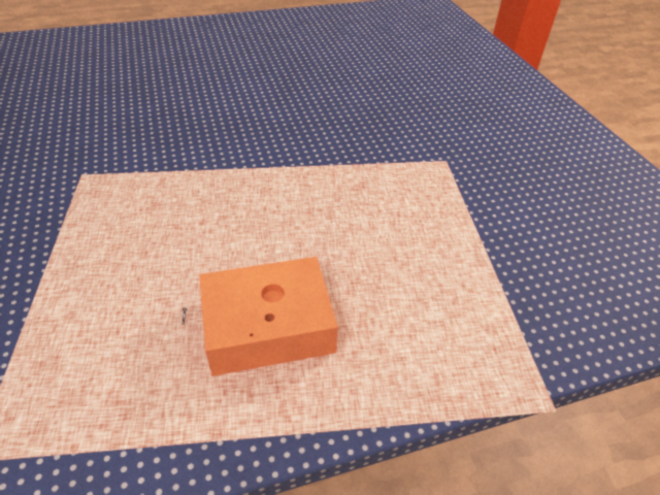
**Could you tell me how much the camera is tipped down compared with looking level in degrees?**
46 degrees

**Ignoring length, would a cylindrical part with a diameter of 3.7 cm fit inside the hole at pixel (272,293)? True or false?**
false

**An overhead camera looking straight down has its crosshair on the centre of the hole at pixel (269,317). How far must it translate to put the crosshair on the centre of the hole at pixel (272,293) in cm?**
3.2 cm

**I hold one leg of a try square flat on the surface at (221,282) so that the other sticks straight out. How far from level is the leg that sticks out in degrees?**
90 degrees

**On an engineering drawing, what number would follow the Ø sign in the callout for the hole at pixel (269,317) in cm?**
1.1 cm

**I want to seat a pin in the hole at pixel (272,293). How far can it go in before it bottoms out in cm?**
1.1 cm

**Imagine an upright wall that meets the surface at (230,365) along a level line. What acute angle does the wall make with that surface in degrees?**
0 degrees

